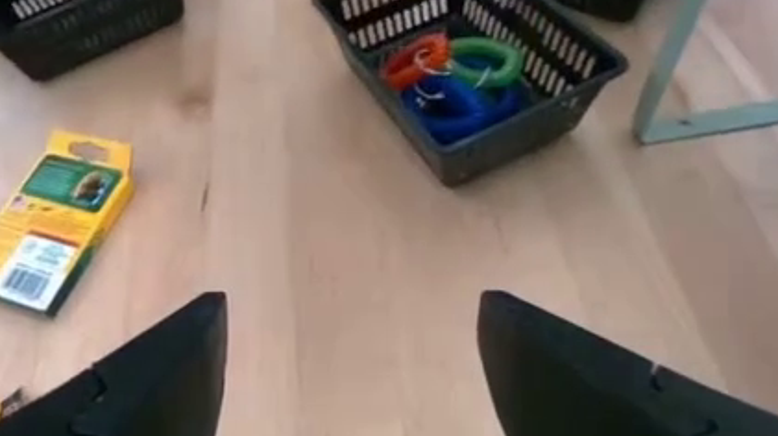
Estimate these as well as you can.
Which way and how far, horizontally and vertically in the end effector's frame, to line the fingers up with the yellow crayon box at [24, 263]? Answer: 17.2 cm to the left and 9.1 cm down.
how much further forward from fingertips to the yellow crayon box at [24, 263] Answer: About 21.8 cm.
